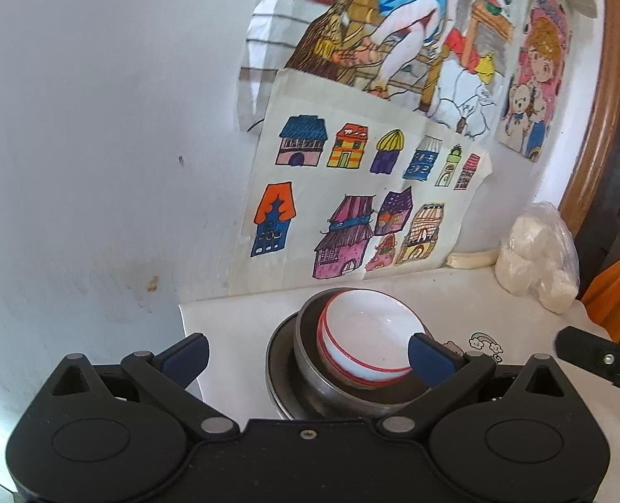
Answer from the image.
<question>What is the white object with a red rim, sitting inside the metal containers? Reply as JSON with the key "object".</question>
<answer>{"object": "bowl"}</answer>
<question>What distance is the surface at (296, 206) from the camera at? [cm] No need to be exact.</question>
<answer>31 centimeters</answer>
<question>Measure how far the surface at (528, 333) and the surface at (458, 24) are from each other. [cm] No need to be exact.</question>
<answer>46 centimeters</answer>
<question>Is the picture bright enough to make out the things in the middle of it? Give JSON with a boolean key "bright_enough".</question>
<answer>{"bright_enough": true}</answer>
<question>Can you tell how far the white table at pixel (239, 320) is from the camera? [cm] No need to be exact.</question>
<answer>30 centimeters</answer>
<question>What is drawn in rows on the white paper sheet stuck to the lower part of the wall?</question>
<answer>Small colorful houses</answer>
